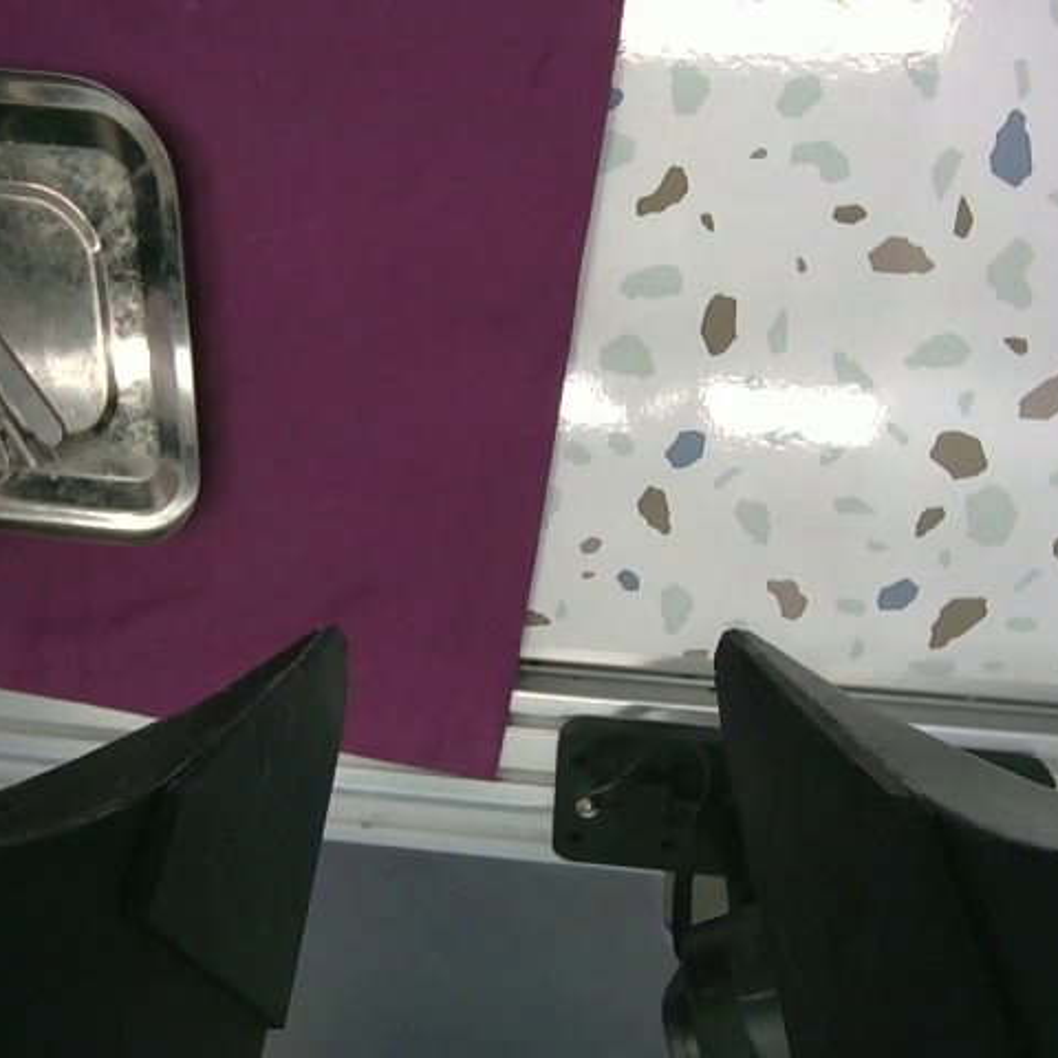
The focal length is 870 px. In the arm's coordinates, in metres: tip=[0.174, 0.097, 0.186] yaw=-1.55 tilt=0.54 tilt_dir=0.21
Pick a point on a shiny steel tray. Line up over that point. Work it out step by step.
Shiny steel tray: pixel (38, 177)
Spot straight below the gripper: (588, 424)
Offset right in the picture: about -0.191 m
Offset up in the picture: about 0.085 m
Picture right, in the arm's axes = (cos(yaw), sin(yaw)) = (cos(-1.55), sin(-1.55)) = (0.021, -1.000)
Picture up, in the arm's axes = (-sin(yaw), cos(yaw)) = (1.000, 0.021)
Move = offset right * picture right + offset up * picture up = -0.191 * (0.021, -1.000) + 0.085 * (1.000, 0.021) = (0.081, 0.193) m
Target = tip + move = (0.174, 0.097) + (0.081, 0.193) = (0.255, 0.290) m
Length of the move = sqrt(0.081^2 + 0.193^2) = 0.209 m
Lined up already (within 0.02 m)? 0.209 >= 0.02, so no
